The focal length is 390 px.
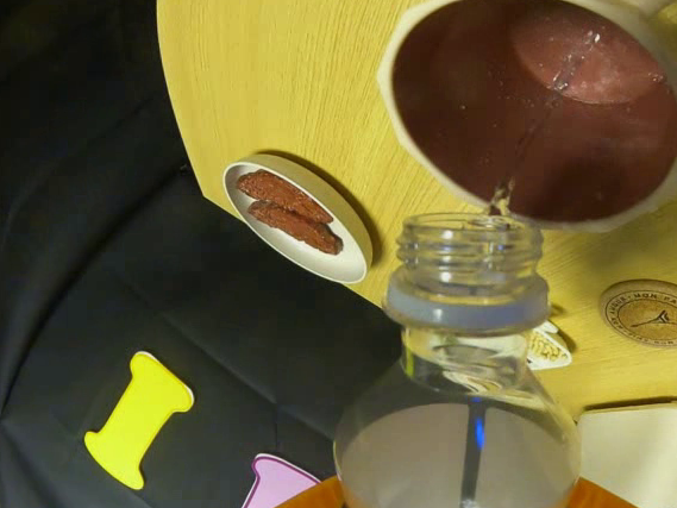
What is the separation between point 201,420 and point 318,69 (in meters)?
0.661

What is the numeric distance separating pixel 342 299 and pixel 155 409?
17.83 inches

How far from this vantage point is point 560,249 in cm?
26.1

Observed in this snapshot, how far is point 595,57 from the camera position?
0.122m

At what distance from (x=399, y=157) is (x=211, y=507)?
721 millimetres

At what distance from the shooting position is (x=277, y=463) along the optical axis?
58.6cm

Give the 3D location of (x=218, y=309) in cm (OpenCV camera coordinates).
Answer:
(-23.9, 11.3, 73.3)

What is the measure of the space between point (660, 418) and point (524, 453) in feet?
1.281

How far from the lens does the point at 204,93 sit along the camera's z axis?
0.363m

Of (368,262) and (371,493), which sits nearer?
(371,493)

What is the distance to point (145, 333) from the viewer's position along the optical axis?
726mm

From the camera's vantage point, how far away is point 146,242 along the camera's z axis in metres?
0.834

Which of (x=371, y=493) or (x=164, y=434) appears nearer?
(x=371, y=493)

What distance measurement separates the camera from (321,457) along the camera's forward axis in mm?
585

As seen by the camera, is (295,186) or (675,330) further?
(295,186)

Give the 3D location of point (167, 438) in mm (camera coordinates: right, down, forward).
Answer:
(-361, 368, 622)

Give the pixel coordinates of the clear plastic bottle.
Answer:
(458, 431)

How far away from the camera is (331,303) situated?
718 millimetres
